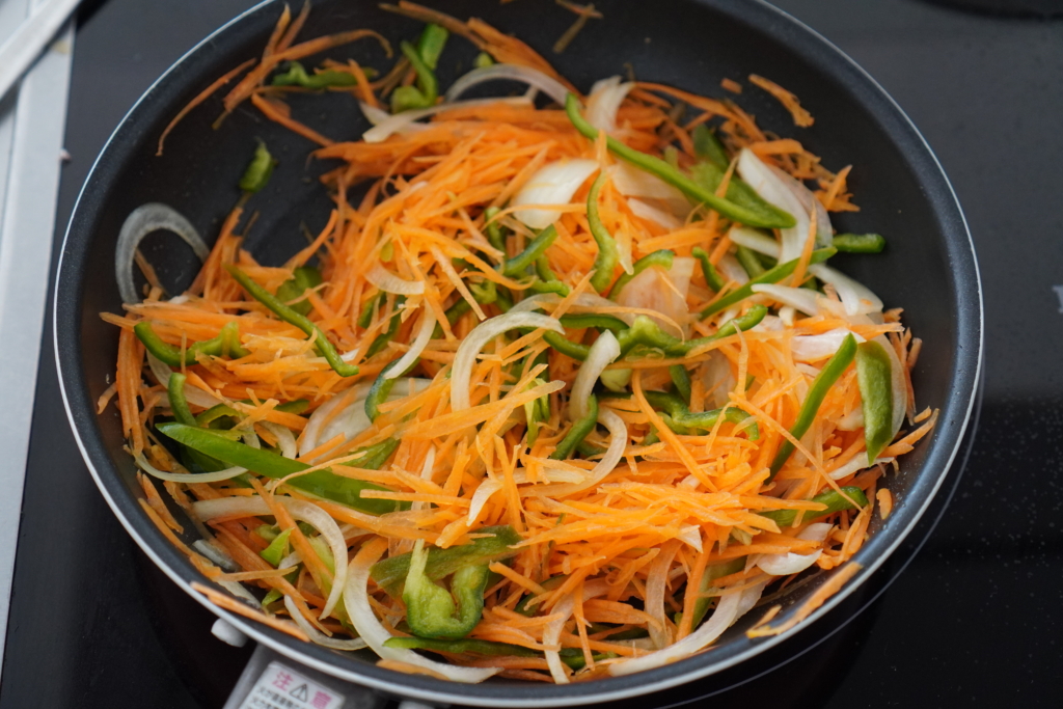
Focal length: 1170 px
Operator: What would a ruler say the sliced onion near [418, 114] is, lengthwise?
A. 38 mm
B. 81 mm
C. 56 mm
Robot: C.
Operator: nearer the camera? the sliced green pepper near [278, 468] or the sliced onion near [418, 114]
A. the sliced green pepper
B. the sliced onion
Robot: A.
